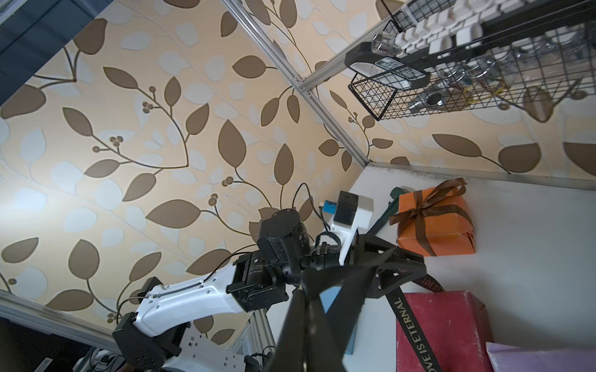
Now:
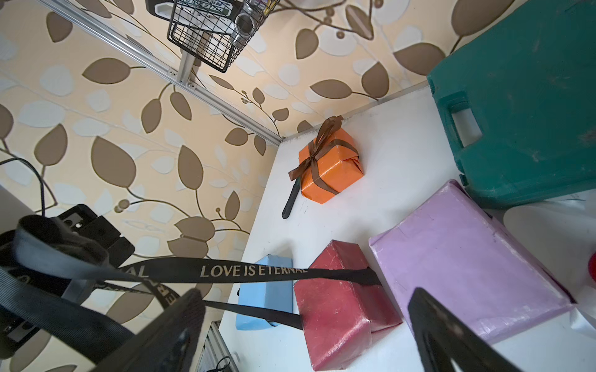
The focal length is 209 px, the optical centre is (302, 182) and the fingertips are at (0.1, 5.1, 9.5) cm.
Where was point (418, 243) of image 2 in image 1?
out of view
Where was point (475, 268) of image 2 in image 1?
out of view
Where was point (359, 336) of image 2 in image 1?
out of view
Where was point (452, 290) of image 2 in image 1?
out of view
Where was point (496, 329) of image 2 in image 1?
out of view
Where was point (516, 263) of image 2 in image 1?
out of view
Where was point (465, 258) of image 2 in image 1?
out of view
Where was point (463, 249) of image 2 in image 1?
out of view
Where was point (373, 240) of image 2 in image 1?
[496, 347]
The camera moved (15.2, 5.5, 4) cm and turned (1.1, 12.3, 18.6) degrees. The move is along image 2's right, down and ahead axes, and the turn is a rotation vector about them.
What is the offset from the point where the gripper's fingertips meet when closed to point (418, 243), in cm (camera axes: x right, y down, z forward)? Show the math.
Match in image 1: out of view, so can't triangulate
Depth by eye ≈ 25.8 cm
Right of the camera ≈ 14.3 cm
Down from the camera ≈ 7.1 cm
Offset = (right, down, depth) - fingertips = (14.3, 7.1, 25.8) - (0.1, 5.1, 9.5) = (14.2, 2.0, 16.3) cm
Between the fingers? no
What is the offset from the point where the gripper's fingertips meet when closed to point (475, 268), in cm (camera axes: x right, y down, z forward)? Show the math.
Match in image 1: out of view, so can't triangulate
Depth by eye ≈ 20.8 cm
Right of the camera ≈ 17.2 cm
Down from the camera ≈ 8.1 cm
Offset = (right, down, depth) - fingertips = (17.2, 8.1, 20.8) - (0.1, 5.1, 9.5) = (17.1, 3.0, 11.3) cm
Between the fingers? no
